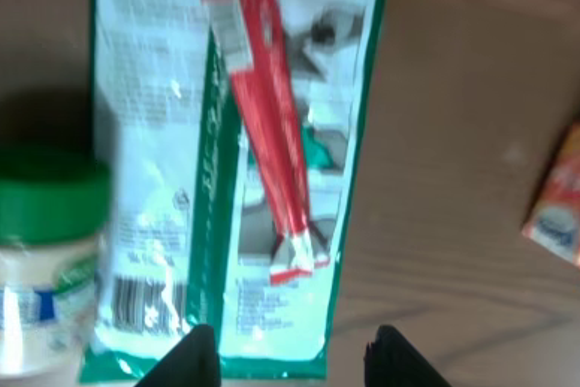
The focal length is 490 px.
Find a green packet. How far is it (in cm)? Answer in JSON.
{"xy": [190, 236], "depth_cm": 24.5}
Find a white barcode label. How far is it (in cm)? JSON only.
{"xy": [223, 6], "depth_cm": 21.4}
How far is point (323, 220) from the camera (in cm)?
26.0
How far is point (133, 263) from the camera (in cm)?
24.3
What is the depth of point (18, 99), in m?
0.225
